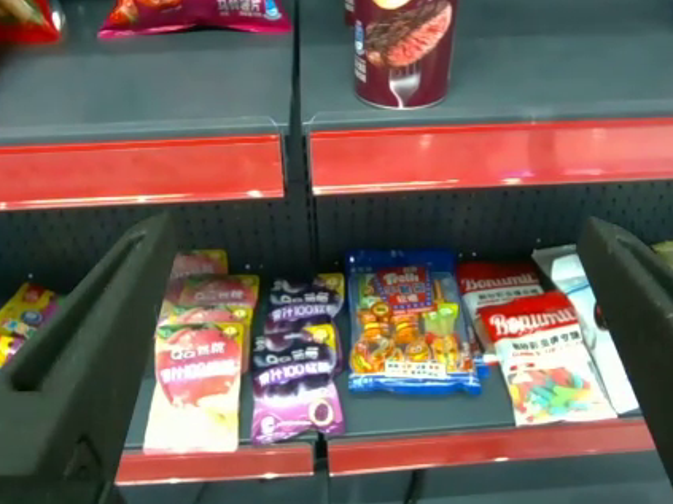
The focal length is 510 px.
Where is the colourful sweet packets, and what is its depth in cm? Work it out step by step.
Location: (414, 320)
Opposite edges: (350, 321), (465, 321)
Size in pixels = 465 - 350 = 115 px
Physical size ≈ 15.4 cm
Distance from the camera = focal length * physical size / size in pixels = 510 * 15.4 / 115 = 68.3 cm
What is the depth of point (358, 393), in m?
0.639
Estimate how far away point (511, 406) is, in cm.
63.1
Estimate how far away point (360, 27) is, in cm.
32.6
